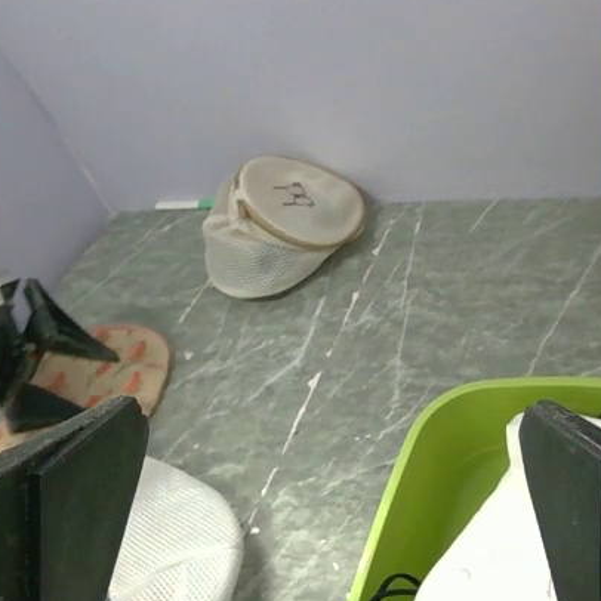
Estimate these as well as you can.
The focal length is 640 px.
Q1. How far is the green bin from me, looking through this camera? In cm, please. Answer in JSON.
A1. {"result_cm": 50.8}

Q2. the laundry bag at pixel (286, 216), width
In cm, please. Answer in JSON.
A2. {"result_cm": 19.6}

